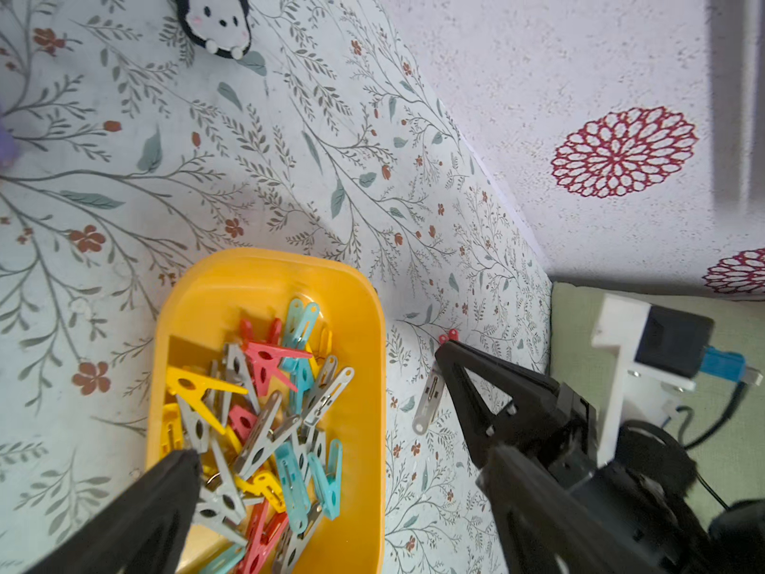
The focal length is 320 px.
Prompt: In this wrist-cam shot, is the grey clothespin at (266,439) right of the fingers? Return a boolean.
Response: false

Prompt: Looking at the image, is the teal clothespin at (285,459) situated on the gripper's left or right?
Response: left

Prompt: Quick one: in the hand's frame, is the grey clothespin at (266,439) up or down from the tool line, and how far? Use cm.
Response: down by 10.7 centimeters

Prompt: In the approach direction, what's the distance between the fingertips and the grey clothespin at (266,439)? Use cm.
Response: 9.5 centimeters

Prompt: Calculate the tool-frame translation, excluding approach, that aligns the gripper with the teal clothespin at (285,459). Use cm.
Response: left by 4.9 centimeters / down by 13.2 centimeters

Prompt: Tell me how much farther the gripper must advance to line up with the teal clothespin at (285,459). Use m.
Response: 0.099 meters

